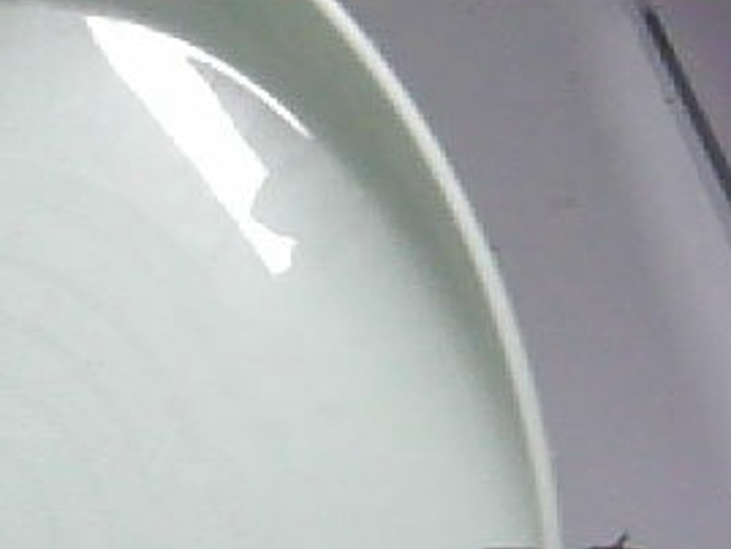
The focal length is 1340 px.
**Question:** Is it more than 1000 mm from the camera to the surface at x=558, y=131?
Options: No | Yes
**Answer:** Yes

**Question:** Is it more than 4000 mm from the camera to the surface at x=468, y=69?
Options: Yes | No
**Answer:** No

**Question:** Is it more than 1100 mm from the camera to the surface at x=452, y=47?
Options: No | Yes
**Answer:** Yes

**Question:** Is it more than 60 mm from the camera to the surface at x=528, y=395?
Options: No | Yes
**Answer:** Yes

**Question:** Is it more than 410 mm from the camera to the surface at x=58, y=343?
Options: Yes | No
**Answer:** No

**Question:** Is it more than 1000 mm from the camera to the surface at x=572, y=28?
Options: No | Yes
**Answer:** Yes

